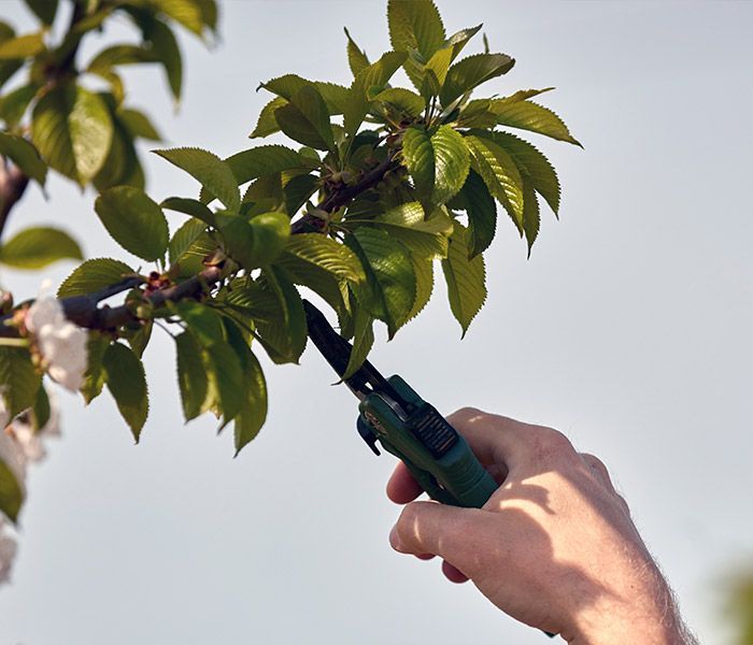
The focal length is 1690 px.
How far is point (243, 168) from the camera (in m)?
0.938
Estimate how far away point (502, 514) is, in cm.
97.2
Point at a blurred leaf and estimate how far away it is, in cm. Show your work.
Pixel: (464, 280)
Edge pixels: (458, 224), (465, 334)
Size in the image = sqrt((465 - 458)**2 + (334 - 224)**2) = 110 px
Real size ~ 6.5 cm
Depth = focal length * real size / size in the image = 1690 * 6.5 / 110 = 99.9 cm
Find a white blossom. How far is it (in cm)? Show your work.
Pixel: (58, 342)
Edge pixels: (39, 298), (79, 388)
Size in the image = sqrt((79 - 39)**2 + (388 - 298)**2) = 98 px
Real size ~ 4.3 cm
Depth = focal length * real size / size in the image = 1690 * 4.3 / 98 = 74.2 cm
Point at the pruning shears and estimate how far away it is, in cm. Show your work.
Pixel: (407, 425)
Edge pixels: (303, 302), (482, 504)
Size in the image = sqrt((482 - 303)**2 + (504 - 302)**2) = 270 px
Real size ~ 16.3 cm
Depth = focal length * real size / size in the image = 1690 * 16.3 / 270 = 102.0 cm
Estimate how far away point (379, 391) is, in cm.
103.0
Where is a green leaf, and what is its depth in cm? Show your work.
Pixel: (250, 390)
Edge pixels: (233, 323), (252, 439)
Size in the image = sqrt((252 - 233)**2 + (439 - 323)**2) = 118 px
Real size ~ 5.9 cm
Depth = focal length * real size / size in the image = 1690 * 5.9 / 118 = 84.5 cm
